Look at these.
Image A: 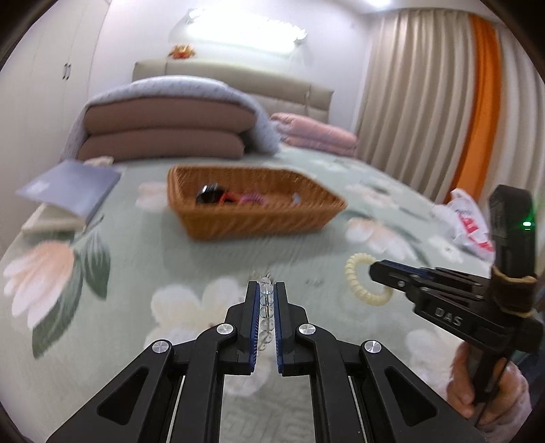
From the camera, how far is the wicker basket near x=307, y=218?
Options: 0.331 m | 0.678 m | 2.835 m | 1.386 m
0.331 m
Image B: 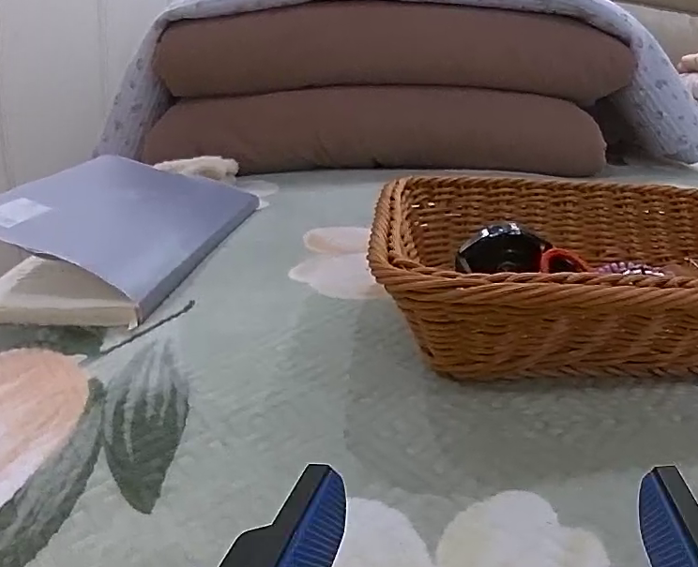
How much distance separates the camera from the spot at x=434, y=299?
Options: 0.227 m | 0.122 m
0.227 m
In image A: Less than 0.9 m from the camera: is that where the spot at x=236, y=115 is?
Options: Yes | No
Yes
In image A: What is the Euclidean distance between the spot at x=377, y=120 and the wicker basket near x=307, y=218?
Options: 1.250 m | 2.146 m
2.146 m
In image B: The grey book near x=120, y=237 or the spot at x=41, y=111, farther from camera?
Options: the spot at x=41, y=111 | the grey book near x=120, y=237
the spot at x=41, y=111
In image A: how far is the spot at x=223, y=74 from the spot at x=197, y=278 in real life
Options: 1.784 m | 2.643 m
1.784 m
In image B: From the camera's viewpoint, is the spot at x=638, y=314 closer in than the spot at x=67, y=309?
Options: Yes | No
Yes
